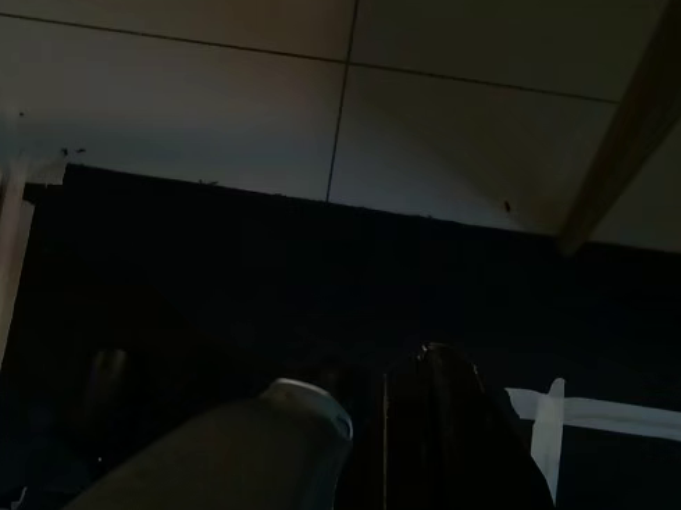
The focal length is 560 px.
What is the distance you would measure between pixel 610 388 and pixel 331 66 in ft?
1.702

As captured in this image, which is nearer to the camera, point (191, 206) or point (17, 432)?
point (17, 432)

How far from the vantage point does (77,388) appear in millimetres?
667

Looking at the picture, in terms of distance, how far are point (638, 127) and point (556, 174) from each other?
0.909 ft

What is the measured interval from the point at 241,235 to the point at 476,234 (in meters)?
0.283

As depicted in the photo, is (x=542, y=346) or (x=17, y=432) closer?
(x=17, y=432)

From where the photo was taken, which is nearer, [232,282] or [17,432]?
[17,432]

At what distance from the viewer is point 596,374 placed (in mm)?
632

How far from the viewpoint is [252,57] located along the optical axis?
0.729 m

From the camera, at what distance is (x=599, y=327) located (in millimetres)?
640

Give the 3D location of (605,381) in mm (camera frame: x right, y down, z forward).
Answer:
(306, 146, 630)

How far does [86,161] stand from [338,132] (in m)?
0.310

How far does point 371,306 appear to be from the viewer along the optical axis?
666mm

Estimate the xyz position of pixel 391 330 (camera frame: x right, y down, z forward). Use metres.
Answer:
(0.060, 0.088, 0.660)

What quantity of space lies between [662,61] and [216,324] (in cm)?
52.2

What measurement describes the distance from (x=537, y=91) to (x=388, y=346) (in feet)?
1.221

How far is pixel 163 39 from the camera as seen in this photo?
73.6 cm

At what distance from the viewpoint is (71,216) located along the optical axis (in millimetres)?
698

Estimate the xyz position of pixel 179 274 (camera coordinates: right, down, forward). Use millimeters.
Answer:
(-190, 23, 684)

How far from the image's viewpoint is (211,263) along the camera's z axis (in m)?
0.684

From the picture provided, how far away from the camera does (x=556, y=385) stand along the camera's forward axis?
2.077 ft
